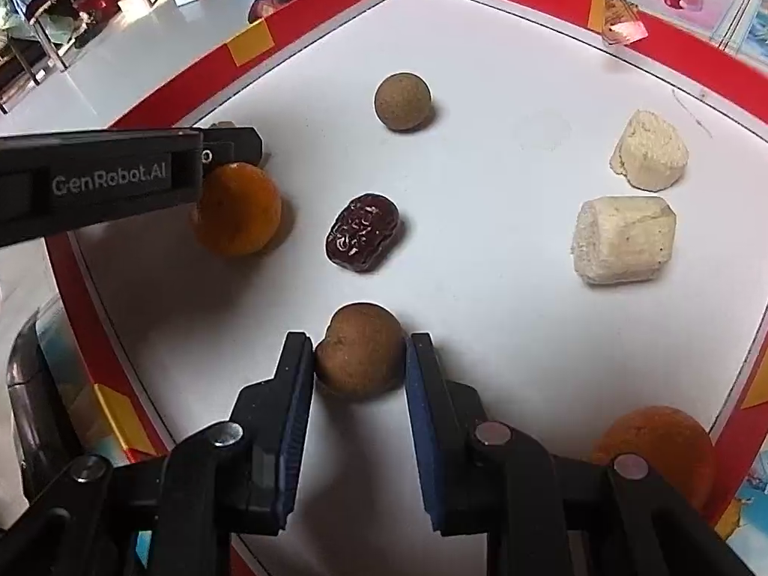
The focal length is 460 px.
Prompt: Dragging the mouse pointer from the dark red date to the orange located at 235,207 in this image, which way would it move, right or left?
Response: Left

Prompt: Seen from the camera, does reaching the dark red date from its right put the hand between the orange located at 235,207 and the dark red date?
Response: No

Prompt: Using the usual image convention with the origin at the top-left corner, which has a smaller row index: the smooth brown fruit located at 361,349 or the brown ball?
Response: The brown ball

